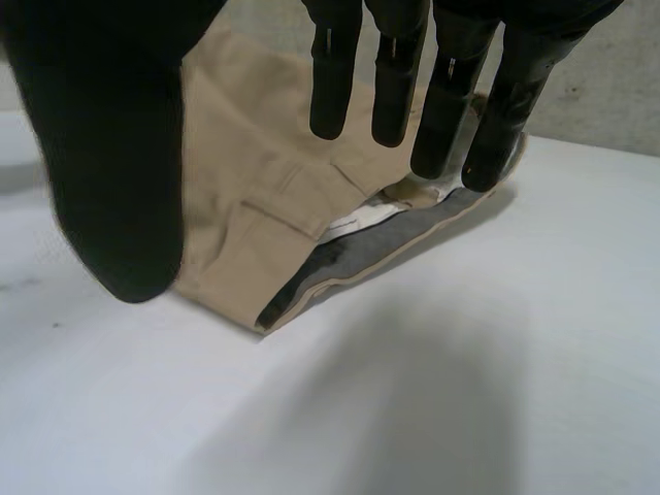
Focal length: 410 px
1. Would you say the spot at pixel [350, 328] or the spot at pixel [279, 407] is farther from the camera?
The spot at pixel [350, 328].
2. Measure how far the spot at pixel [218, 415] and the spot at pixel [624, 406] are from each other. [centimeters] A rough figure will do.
26 centimeters.
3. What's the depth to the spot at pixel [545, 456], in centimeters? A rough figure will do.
24 centimeters.
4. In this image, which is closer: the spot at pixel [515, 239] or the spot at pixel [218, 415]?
The spot at pixel [218, 415].
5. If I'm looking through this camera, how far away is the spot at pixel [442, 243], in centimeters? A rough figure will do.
40 centimeters.
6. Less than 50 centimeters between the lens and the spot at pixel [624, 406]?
Yes.
